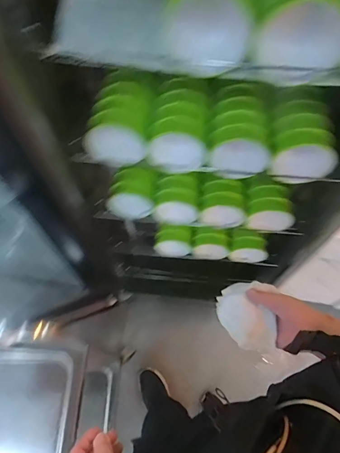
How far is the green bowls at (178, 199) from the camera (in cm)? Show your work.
Edge pixels: (176, 174), (176, 225)
Real size ≈ 12.5 cm
Size in the image = 225 − 174 = 51 px
Focal length ≈ 330 px
Distance = focal length × real size ÷ size in the image = 330 × 12.5 ÷ 51 = 80.9 cm
